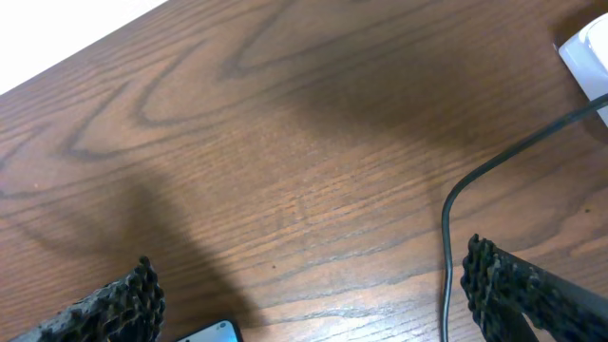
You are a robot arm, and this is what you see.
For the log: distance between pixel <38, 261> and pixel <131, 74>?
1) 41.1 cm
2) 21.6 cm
2) 21.6 cm
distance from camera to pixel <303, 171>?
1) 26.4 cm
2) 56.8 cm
1) 26.4 cm
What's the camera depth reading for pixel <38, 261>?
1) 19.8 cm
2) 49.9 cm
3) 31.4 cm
3) 31.4 cm
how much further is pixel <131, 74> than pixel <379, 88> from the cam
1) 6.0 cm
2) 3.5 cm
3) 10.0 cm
1) 6.0 cm
